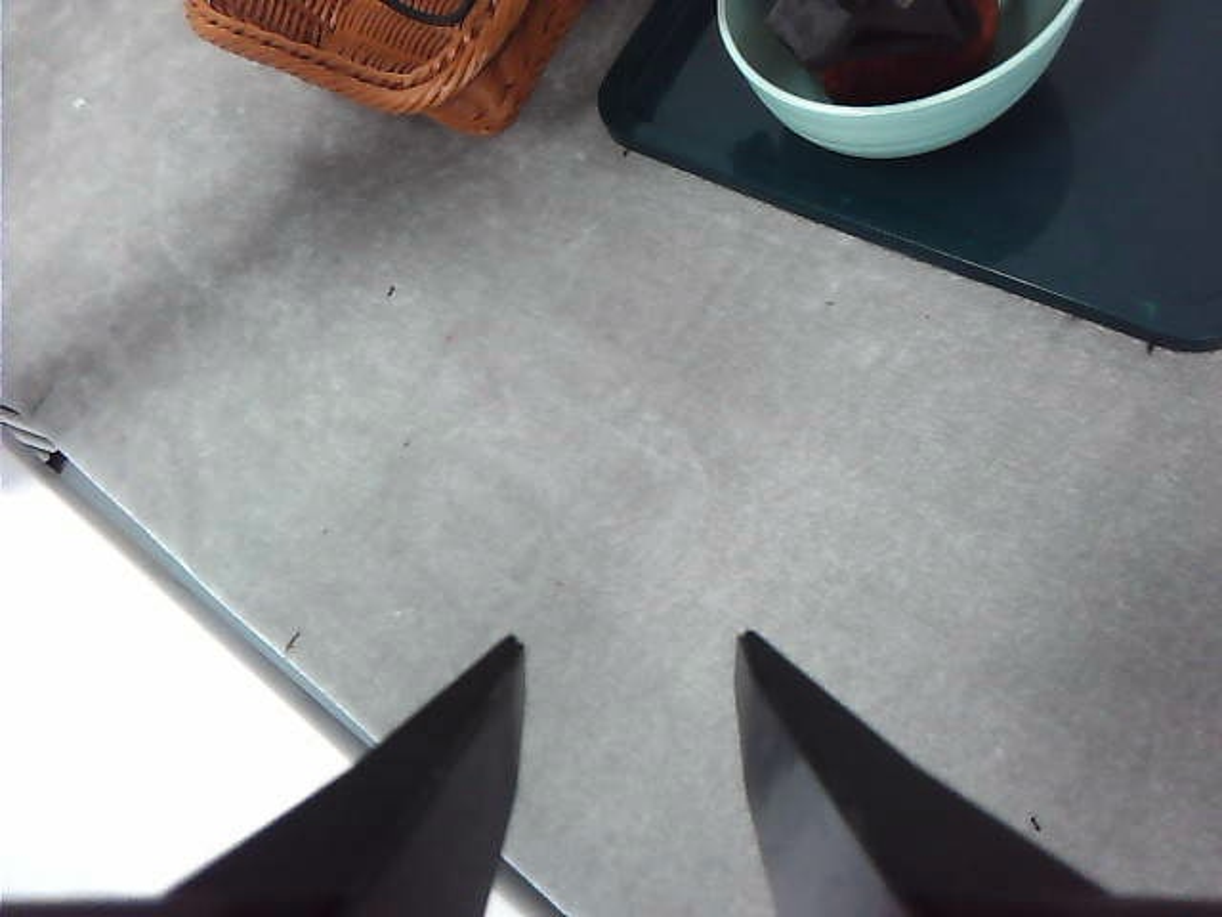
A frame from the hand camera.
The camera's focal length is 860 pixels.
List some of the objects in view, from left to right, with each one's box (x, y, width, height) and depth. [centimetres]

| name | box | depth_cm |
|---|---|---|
| brown wicker basket | [185, 0, 399, 134] | 33.6 |
| dark tray | [600, 0, 622, 350] | 29.3 |
| mint green bowl | [718, 0, 365, 159] | 25.4 |
| dark red object | [821, 0, 180, 105] | 30.1 |

